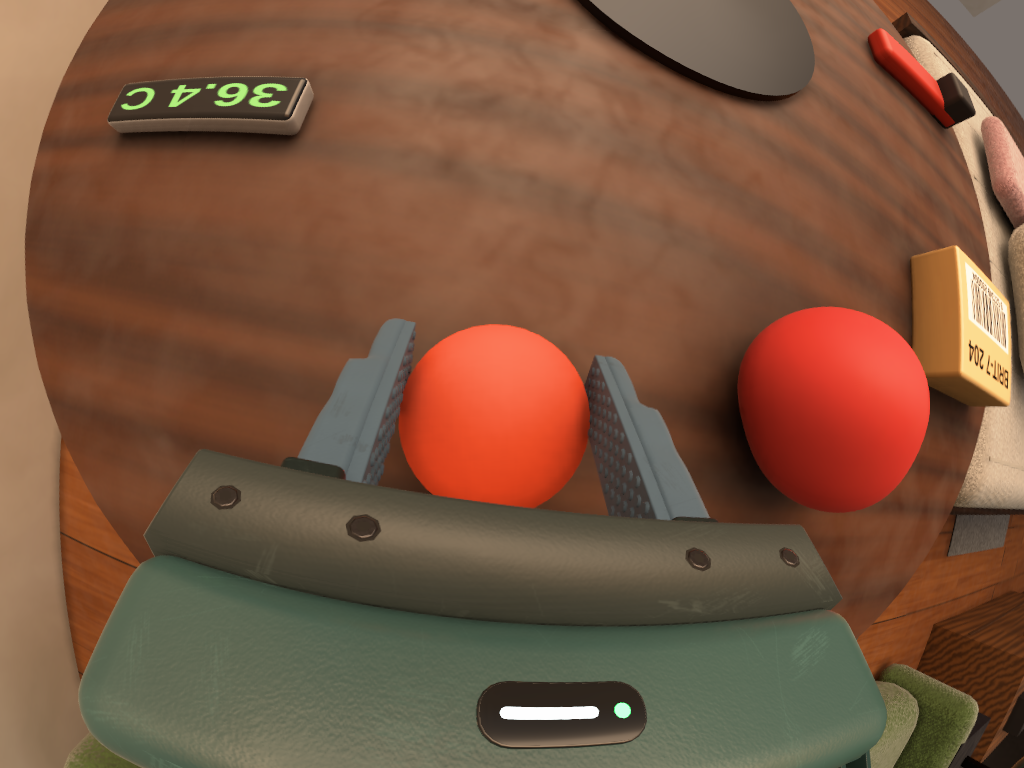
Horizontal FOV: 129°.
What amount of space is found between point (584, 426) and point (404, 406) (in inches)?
2.21

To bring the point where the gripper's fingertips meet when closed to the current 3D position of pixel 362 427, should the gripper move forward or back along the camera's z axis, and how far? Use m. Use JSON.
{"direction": "back", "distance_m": 0.059}

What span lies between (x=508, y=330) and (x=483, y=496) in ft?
0.168

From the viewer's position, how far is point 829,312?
0.163 meters

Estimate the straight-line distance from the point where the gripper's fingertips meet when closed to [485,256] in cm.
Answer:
6.9

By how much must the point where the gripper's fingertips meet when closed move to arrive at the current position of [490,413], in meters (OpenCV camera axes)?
(-0.003, 0.016, -0.017)

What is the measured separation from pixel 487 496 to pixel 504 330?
0.166 feet

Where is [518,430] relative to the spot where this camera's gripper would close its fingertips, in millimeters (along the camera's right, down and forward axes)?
(5, 21, -16)

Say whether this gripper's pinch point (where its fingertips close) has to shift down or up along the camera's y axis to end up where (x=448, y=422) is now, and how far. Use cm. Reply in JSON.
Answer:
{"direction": "down", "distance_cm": 1.8}

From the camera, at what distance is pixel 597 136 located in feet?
0.687

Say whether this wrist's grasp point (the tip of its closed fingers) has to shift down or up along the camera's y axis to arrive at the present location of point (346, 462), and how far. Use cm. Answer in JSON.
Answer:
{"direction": "down", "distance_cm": 2.2}

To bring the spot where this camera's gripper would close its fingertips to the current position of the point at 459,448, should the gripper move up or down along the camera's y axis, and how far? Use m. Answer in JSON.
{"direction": "down", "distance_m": 0.026}

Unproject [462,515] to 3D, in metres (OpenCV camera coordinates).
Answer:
(-0.007, 0.019, 0.063)

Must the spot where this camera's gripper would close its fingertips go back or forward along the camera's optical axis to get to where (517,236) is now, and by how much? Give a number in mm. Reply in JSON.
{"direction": "forward", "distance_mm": 49}

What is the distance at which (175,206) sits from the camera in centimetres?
17.6

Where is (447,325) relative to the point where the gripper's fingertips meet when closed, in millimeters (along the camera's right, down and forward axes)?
(-25, -19, 44)

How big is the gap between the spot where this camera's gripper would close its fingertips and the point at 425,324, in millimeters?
58

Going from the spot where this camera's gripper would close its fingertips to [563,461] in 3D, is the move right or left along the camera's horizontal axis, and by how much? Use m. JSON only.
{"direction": "right", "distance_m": 0.019}

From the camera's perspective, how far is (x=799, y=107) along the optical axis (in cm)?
23.8

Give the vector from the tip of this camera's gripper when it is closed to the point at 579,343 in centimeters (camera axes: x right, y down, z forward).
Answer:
(3.4, -1.2, 5.3)
